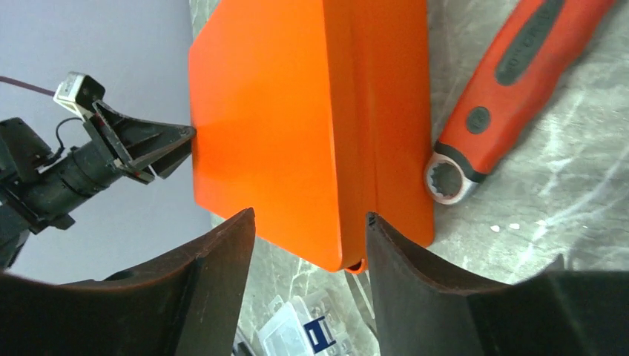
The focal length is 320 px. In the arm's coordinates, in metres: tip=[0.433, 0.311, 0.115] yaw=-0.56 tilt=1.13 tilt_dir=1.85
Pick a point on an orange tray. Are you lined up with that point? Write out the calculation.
Orange tray: pixel (311, 93)
Where the gripper would land if it went straight down: (360, 205)
Offset right in the image ≈ -0.028 m
Offset up in the image ≈ 0.057 m
Image right, in the arm's axes = (cos(yaw), sin(yaw)) = (cos(-0.56), sin(-0.56)) = (0.847, -0.531)
Image up, in the arm's axes = (-sin(yaw), cos(yaw)) = (0.531, 0.847)
Move = offset right × image right + offset up × image up = -0.028 × (0.847, -0.531) + 0.057 × (0.531, 0.847) = (0.007, 0.063) m
New position = tip + move = (0.433, 0.311) + (0.007, 0.063) = (0.440, 0.374) m
Distance to move = √(0.007² + 0.063²) = 0.063 m
Lined up (within 0.02 m)? 0.063 ≥ 0.02, so no
